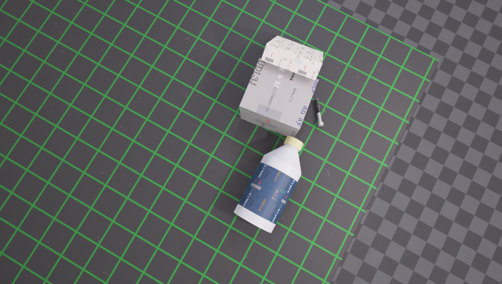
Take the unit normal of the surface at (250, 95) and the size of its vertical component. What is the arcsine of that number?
90 degrees
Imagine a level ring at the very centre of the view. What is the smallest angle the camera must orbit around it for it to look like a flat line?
80 degrees
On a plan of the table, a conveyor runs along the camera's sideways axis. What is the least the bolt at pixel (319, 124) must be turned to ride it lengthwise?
83 degrees
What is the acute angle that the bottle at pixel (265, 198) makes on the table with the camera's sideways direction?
62 degrees
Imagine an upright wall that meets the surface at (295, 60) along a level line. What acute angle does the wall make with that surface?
55 degrees
